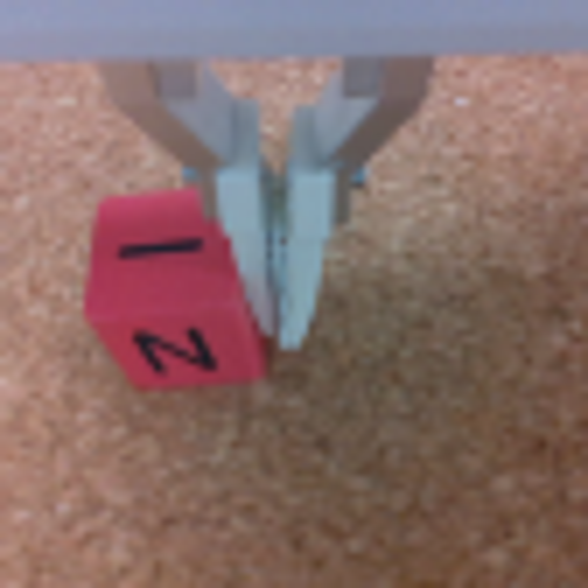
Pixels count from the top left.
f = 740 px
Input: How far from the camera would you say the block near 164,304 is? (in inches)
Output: 8.8
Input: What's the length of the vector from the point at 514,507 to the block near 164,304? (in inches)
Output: 4.6
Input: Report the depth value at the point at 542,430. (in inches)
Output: 6.6
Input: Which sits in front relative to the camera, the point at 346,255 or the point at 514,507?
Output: point at 514,507
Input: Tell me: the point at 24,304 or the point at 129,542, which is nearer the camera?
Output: point at 129,542
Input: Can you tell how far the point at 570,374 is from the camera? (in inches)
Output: 6.9
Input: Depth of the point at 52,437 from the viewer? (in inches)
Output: 7.2
